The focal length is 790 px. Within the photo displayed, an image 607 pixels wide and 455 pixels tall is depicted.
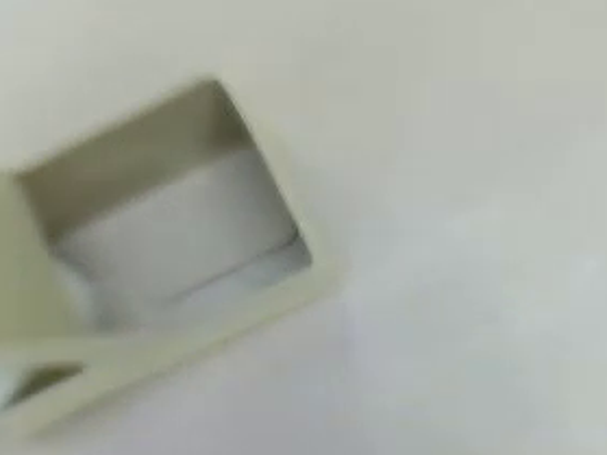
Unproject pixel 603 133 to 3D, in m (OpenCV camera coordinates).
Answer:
(0.143, -0.048, 0.360)

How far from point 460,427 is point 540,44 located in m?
0.190

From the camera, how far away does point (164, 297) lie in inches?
14.90

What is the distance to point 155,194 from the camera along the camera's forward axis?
0.388m

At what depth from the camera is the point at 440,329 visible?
1.169ft

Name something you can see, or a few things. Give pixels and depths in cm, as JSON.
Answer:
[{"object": "carrier", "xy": [155, 249], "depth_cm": 38.3}]

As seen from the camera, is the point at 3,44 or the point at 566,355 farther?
the point at 3,44

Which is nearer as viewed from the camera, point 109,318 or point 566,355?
point 566,355

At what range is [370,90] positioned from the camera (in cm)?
38.1

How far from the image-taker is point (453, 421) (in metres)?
0.348

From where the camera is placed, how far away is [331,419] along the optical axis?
1.170 feet

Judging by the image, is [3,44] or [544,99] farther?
[3,44]

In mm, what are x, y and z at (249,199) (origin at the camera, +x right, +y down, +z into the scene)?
(-26, -14, 381)

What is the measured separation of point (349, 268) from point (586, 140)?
13.0 cm

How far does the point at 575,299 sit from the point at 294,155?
149mm

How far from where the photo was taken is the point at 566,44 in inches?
14.60

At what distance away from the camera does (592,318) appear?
346 millimetres

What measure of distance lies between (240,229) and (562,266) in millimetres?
153
